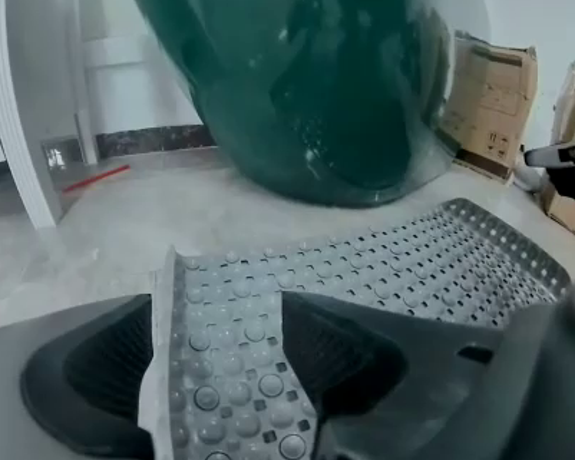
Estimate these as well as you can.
farther object (the spot at (x=412, y=219) | the spot at (x=208, y=161)): the spot at (x=208, y=161)
distance camera to the spot at (x=376, y=207): 48.6cm
the spot at (x=281, y=189) depth: 46.2cm
estimated 3D distance, the spot at (x=399, y=250) to the spot at (x=407, y=212): 16.2cm
the spot at (x=136, y=25) to the spot at (x=281, y=189) straight line: 83.8cm
